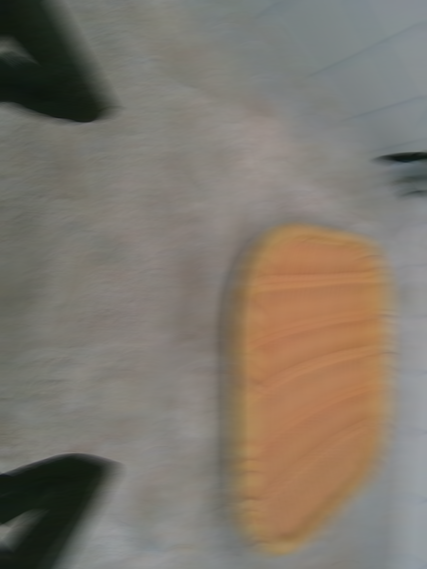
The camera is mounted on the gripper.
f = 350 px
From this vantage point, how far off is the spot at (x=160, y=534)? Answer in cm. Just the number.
17
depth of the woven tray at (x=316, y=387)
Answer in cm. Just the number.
26
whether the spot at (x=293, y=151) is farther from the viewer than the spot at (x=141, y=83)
Yep
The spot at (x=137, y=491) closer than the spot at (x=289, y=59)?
Yep
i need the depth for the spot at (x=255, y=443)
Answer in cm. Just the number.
18
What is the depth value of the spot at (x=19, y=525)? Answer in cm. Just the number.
13
